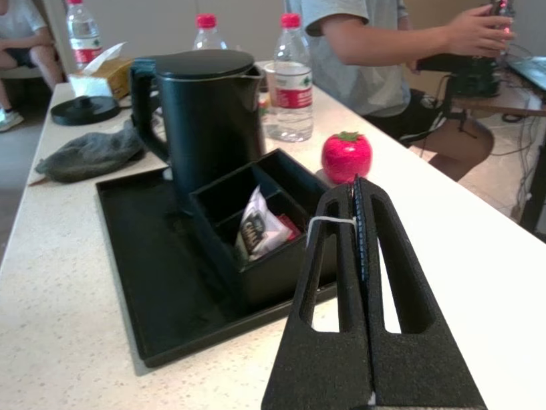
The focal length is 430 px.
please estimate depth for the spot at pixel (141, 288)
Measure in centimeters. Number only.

47.6

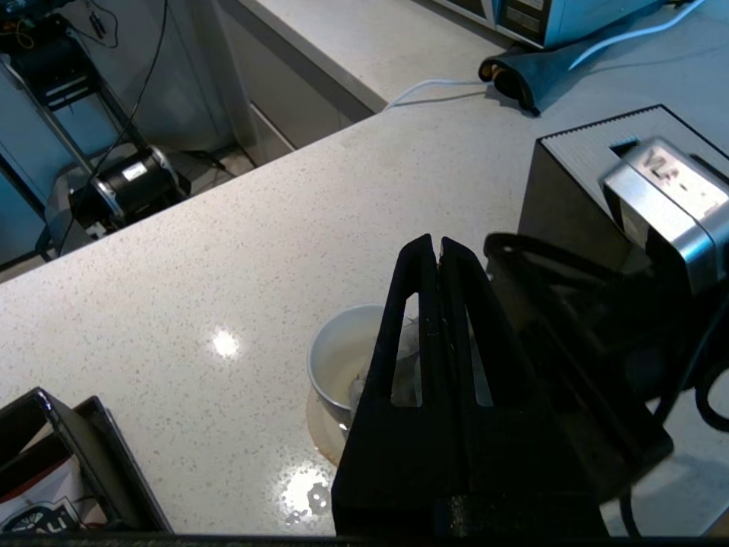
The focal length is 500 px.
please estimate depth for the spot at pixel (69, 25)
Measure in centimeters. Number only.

117.9

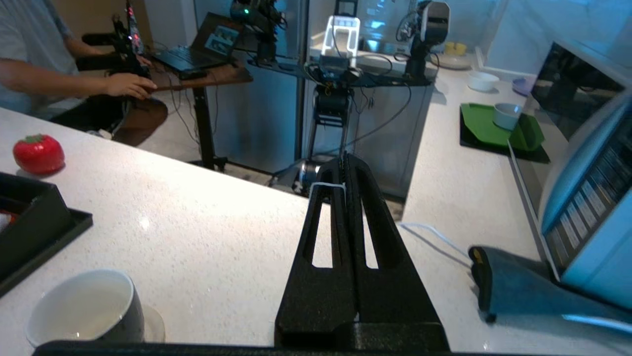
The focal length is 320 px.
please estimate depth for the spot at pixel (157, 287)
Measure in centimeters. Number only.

44.8

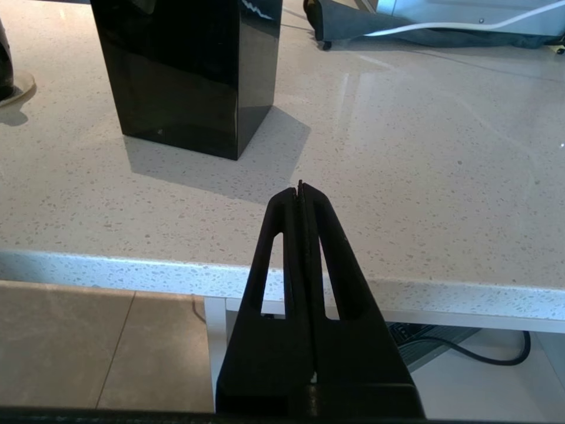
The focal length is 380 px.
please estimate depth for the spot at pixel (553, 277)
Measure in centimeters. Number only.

31.4

